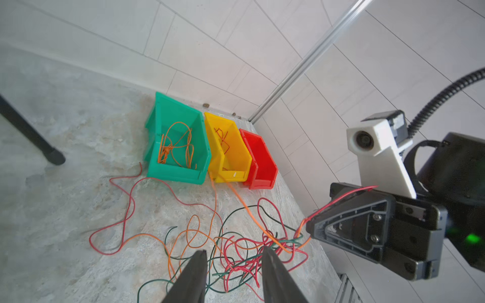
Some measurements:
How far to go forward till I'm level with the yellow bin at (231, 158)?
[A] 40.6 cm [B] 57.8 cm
[A]
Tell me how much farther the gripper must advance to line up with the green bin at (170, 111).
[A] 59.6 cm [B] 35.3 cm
[B]
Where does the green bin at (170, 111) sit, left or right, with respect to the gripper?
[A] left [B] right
[A]
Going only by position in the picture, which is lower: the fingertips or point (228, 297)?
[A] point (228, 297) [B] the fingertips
[A]
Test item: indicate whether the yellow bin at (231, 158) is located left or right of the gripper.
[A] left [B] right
[A]
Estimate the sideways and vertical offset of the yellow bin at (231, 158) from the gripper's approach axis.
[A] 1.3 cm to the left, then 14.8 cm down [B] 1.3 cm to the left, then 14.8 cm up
[A]
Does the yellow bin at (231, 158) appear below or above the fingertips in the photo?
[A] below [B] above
[B]
